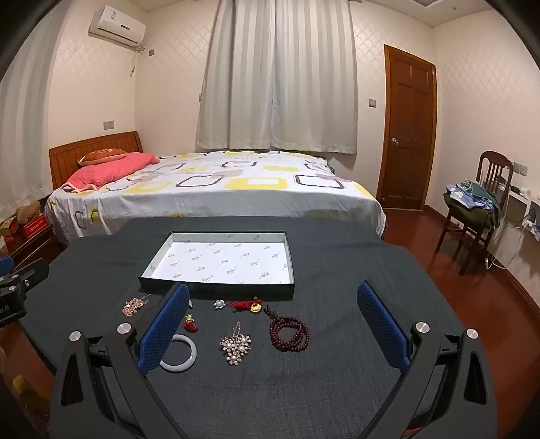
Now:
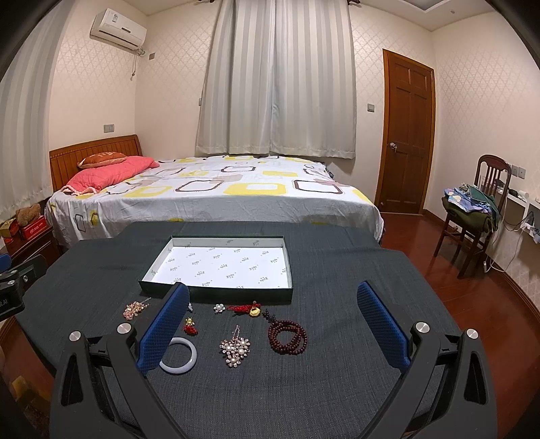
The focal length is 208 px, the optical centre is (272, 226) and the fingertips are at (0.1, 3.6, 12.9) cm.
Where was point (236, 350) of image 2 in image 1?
[237, 347]
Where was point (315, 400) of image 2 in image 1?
[317, 398]
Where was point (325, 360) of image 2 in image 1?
[328, 357]
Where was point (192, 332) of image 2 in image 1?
[192, 329]
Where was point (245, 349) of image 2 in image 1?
[246, 346]
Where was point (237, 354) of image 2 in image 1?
[237, 351]
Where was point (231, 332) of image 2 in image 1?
[231, 329]
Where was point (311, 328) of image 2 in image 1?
[313, 324]
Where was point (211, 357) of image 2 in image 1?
[212, 354]
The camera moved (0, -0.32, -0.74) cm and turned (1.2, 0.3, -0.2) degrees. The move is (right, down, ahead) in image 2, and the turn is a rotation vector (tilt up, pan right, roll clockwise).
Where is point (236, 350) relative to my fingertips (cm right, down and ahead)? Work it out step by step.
Match in image 1: (237, 347)
Lens distortion: too large to triangulate
Depth by eye ≈ 27.8 cm
Right of the camera ≈ -5.7 cm
Down from the camera ≈ 19.3 cm
Offset = (right, down, depth) - fingertips = (-5.7, 19.3, 27.8) - (0.1, 3.6, 12.9) = (-5.8, 15.7, 14.9) cm
Between the fingers? no
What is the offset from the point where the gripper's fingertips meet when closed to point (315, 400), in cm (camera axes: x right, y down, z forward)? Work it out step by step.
Match in image 1: (317, 398)
Lens distortion: too large to triangulate
Depth by eye ≈ 20.4 cm
Right of the camera ≈ 5.8 cm
Down from the camera ≈ 23.7 cm
Offset = (right, down, depth) - fingertips = (5.8, 23.7, 20.4) - (0.1, 3.6, 12.9) = (5.7, 20.1, 7.5) cm
Between the fingers? no
